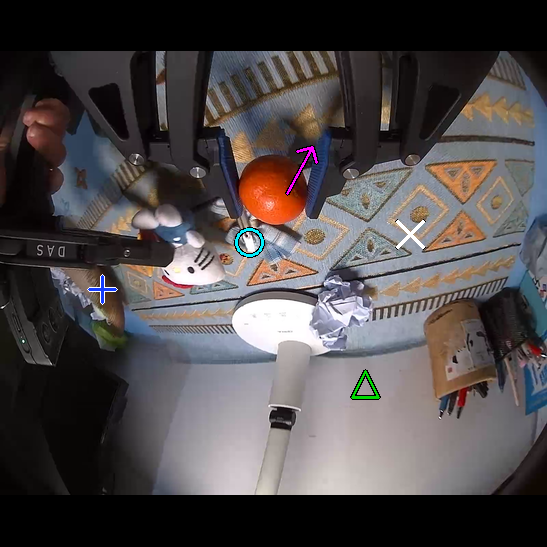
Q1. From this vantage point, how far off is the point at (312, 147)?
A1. 5.2 inches

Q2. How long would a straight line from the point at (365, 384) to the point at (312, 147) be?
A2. 12.7 inches

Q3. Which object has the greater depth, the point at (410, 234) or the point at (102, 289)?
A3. The point at (102, 289)

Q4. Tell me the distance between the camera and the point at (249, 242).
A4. 7.2 inches

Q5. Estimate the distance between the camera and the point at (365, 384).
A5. 10.6 inches

